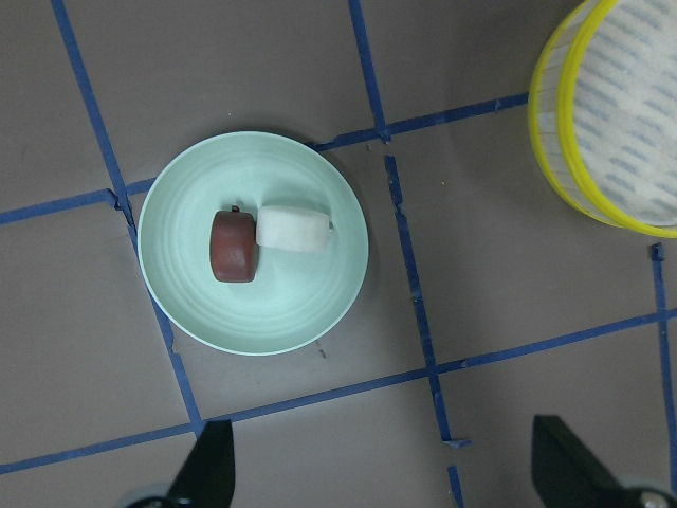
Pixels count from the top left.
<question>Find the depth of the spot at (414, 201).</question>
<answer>Roughly 45.7 cm from the viewpoint.</answer>
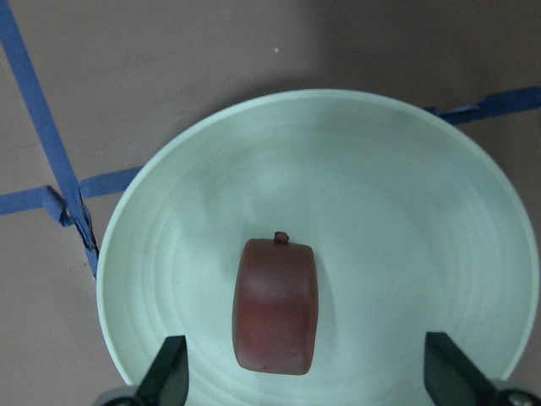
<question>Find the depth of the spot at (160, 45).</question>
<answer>Roughly 17.0 cm from the viewpoint.</answer>
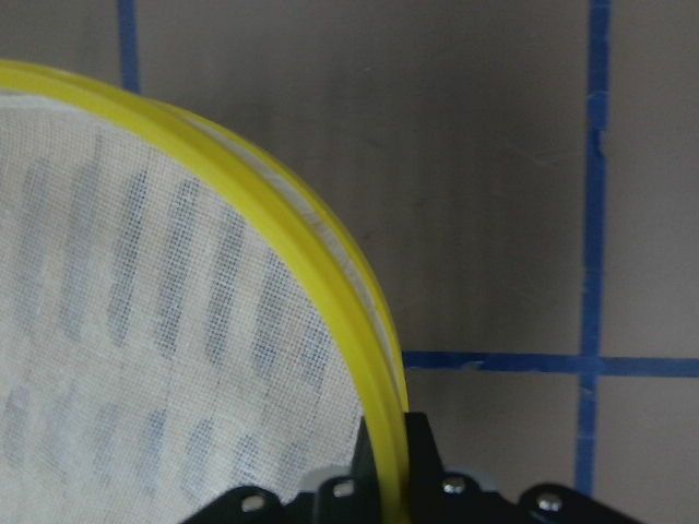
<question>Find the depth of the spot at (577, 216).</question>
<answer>Roughly 25.3 cm from the viewpoint.</answer>
